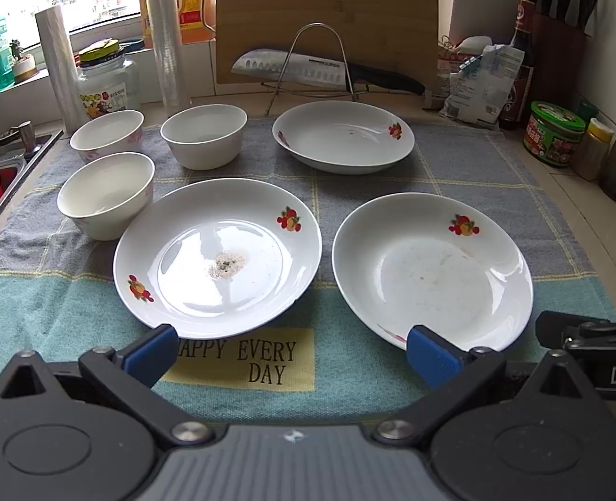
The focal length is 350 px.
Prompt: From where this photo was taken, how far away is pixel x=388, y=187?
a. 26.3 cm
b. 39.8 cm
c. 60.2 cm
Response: b.

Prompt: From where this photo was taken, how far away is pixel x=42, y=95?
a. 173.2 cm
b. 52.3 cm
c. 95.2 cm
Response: b.

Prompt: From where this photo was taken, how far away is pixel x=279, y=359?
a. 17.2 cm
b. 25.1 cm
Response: b.

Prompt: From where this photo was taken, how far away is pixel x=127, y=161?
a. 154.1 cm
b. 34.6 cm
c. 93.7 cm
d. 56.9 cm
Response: b.

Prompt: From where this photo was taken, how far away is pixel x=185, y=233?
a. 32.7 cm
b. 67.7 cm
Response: a.

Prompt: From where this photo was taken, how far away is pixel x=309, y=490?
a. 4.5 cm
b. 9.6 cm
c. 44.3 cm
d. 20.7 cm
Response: a.

